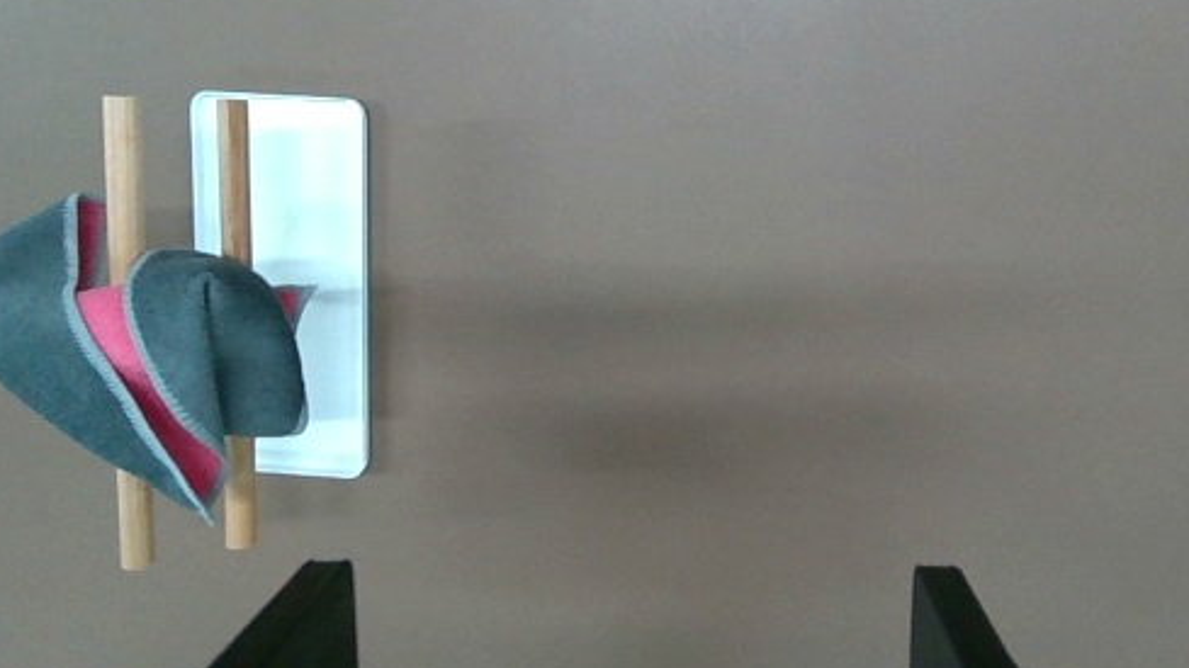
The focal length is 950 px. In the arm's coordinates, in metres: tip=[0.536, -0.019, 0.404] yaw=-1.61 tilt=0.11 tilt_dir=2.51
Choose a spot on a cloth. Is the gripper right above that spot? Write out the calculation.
Cloth: pixel (173, 360)
Where the gripper would land: (721, 211)
Error right in the image ≈ -0.249 m
Error up in the image ≈ -0.042 m
Image right, in the arm's axes = (cos(yaw), sin(yaw)) = (cos(-1.61), sin(-1.61)) = (-0.039, -0.999)
Image up, in the arm's axes = (-sin(yaw), cos(yaw)) = (0.999, -0.039)
Move = error right × image right + error up × image up = -0.249 × (-0.039, -0.999) + (-0.042) × (0.999, -0.039) = (-0.032, 0.250) m
New position = tip + move = (0.536, -0.019) + (-0.032, 0.250) = (0.504, 0.231) m
Length of the move = √((-0.032)² + 0.250²) = 0.252 m
Lined up (within 0.02 m)? 0.252 ≥ 0.02, so no
